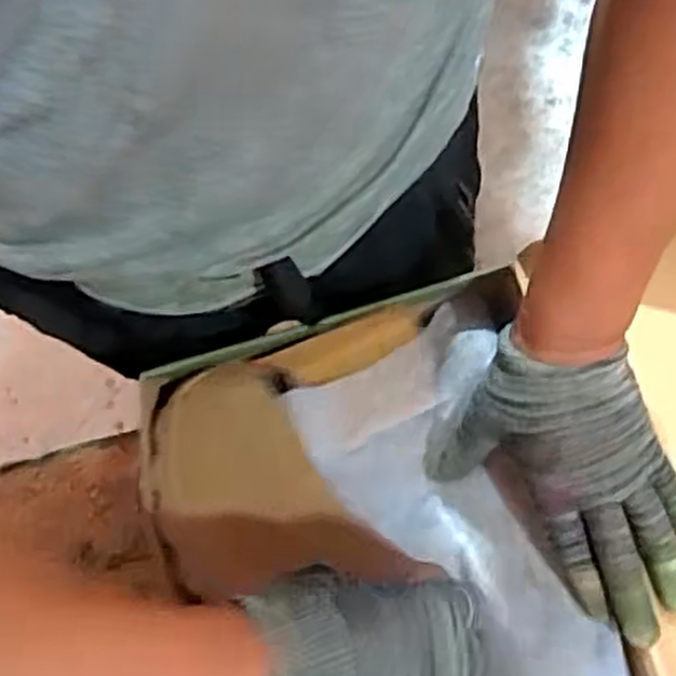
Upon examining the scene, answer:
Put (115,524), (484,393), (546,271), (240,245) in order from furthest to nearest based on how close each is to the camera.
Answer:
(115,524), (484,393), (546,271), (240,245)

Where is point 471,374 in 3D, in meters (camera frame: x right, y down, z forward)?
(0.087, 0.024, 0.545)

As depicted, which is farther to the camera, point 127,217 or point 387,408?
point 387,408

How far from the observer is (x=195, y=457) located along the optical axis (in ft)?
1.744

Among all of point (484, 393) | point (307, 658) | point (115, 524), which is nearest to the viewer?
point (307, 658)

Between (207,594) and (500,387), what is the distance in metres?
0.212

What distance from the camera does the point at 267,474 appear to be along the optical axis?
21.32 inches

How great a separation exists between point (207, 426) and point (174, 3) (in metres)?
0.315

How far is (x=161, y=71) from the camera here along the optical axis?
290 millimetres

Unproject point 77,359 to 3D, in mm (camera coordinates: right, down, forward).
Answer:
(-454, 37, 1510)

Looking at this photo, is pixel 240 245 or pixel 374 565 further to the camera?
pixel 374 565

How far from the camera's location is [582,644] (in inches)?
19.38

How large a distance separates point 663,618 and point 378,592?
21.9cm

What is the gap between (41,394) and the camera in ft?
4.941

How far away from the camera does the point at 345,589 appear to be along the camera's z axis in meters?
0.359

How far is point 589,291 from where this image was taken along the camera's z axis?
435 millimetres

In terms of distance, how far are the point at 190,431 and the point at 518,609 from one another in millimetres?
229

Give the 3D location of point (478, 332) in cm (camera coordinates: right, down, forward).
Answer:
(9.3, -0.4, 55.3)

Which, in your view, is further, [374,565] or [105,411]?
[105,411]

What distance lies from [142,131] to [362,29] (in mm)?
92

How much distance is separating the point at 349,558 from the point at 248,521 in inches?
2.62

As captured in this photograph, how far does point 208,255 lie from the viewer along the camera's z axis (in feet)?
1.297

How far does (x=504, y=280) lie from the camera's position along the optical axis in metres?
0.558
